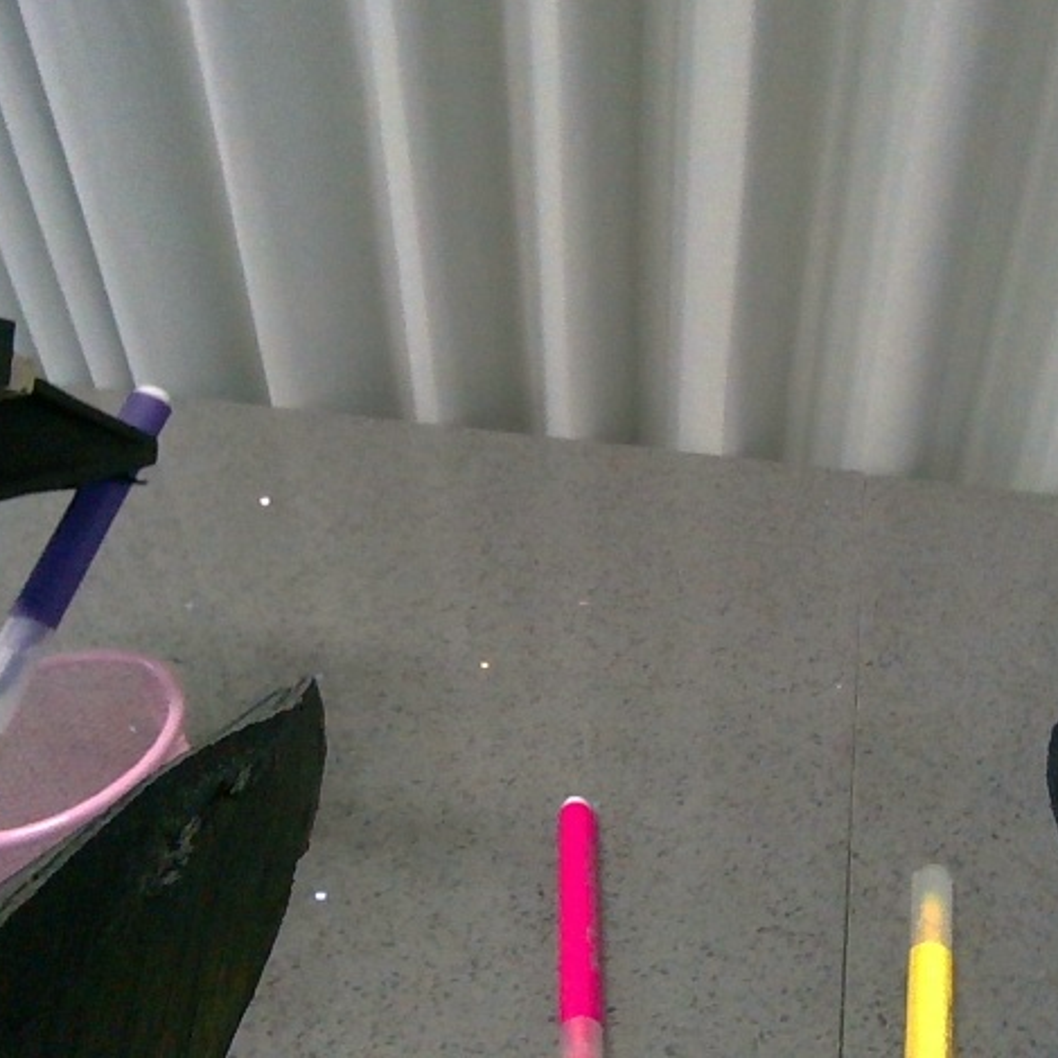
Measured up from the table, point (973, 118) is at 24 cm.
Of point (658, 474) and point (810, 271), point (658, 474) is lower.
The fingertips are 24 cm off the table.
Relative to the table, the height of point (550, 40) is 28 cm.
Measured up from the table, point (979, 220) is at 18 cm.
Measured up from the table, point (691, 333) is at 9 cm.
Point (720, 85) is 26 cm above the table.
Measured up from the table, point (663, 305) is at 11 cm.
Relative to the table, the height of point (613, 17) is 29 cm.
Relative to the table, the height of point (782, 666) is 0 cm.
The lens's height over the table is 31 cm.
